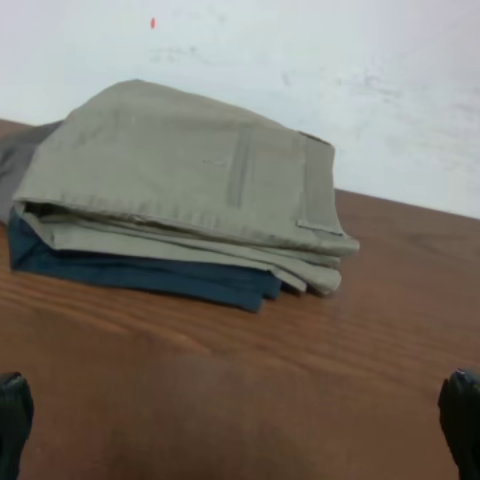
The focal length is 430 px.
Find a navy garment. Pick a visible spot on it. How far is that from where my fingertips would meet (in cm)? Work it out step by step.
Where the fingertips would meet: pixel (233, 394), depth ≈ 9.5 cm
Navy garment: pixel (222, 284), depth ≈ 36.7 cm
Ahead = object depth − fingertip depth = 36.7 − 9.5 = 27.2 cm
Right of the fingertips ≈ -1.3 cm
Down from the fingertips ≈ 0.3 cm
Distance = √(ahead² + right² + down²) = √(27.2² + (-1.3)² + 0.3²) = 27.2 cm
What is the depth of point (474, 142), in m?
0.553
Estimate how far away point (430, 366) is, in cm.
34.8
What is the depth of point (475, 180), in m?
0.580
